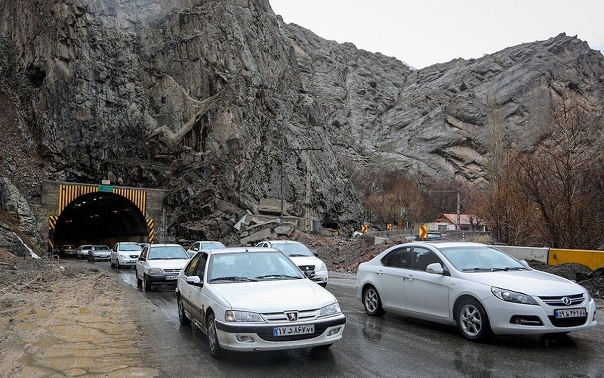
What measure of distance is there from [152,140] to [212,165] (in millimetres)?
7795

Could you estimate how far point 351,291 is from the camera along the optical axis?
1485 centimetres

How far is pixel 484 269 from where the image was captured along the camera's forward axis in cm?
813

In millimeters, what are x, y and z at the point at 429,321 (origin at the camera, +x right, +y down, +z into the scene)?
(2371, 2474, 9266)

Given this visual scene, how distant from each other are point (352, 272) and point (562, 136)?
1089 centimetres

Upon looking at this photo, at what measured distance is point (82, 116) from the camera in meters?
50.8

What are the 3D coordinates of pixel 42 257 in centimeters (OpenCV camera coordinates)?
(-1685, 445, 3219)

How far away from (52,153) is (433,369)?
50.3m

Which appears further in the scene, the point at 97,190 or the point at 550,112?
the point at 97,190

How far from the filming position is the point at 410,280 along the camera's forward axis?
8.84m

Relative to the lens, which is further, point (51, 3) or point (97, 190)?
point (51, 3)

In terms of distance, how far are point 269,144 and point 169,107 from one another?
11.4 metres

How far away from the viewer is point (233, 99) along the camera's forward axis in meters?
52.9

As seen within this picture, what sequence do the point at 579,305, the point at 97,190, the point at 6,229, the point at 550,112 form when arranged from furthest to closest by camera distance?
the point at 97,190, the point at 6,229, the point at 550,112, the point at 579,305

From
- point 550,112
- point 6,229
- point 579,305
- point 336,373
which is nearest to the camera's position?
point 336,373

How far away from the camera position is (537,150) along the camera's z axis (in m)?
24.9

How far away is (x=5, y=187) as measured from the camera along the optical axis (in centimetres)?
3431

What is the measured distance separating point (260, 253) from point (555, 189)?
16763 millimetres

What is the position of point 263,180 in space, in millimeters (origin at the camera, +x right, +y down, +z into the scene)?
(-4089, -935, 52750)

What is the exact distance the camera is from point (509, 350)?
7.00 meters

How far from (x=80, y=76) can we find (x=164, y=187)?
1488 cm

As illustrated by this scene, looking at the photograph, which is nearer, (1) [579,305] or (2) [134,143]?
(1) [579,305]

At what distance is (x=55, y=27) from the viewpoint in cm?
5166
